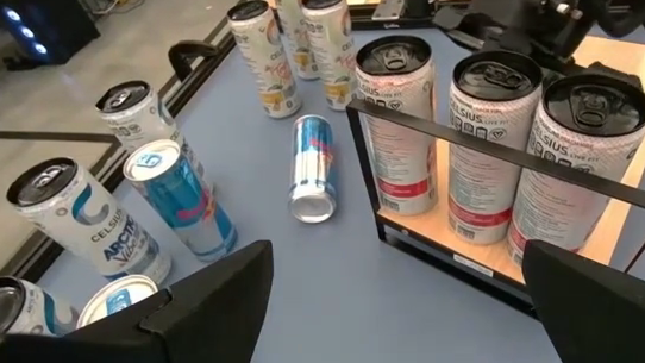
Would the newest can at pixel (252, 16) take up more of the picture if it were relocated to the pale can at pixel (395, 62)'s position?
Yes.

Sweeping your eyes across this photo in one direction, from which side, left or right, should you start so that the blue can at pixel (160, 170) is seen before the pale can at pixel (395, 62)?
Left.

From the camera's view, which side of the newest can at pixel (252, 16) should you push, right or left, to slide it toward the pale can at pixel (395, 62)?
Left.

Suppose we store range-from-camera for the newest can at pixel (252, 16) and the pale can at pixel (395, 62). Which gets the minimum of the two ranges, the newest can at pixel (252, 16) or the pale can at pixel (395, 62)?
The pale can.

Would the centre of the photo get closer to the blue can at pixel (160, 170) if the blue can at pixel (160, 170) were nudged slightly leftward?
No.

